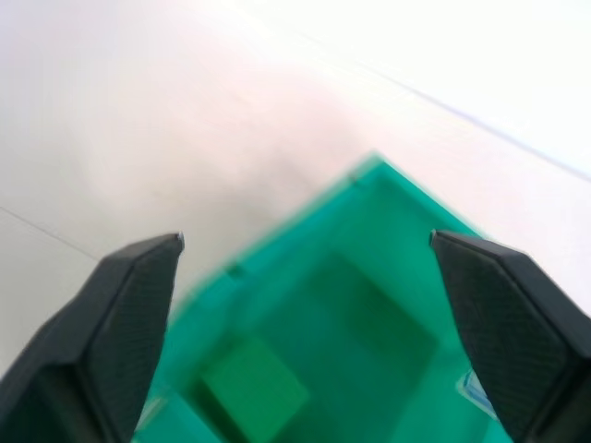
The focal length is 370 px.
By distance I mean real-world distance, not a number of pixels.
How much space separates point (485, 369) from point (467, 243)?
0.03 metres

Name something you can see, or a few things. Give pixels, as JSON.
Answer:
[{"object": "green block", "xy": [255, 389]}]

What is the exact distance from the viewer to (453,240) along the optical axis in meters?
0.09

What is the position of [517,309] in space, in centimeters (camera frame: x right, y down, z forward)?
(4.1, 1.6, 6.5)

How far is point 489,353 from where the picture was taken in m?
0.07

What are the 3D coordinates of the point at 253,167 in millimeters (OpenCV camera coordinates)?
(-26, -37, 253)

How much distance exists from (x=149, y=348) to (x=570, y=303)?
0.08m

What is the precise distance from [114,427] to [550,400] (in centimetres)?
7.6

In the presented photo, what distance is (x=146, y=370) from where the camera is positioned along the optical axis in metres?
0.07

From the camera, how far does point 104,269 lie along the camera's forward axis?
0.07 metres

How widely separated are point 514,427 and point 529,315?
0.97 inches

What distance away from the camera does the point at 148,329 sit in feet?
0.25

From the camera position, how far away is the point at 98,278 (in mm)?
69

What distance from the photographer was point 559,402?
61 mm

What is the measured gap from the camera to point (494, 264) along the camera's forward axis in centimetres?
7.2
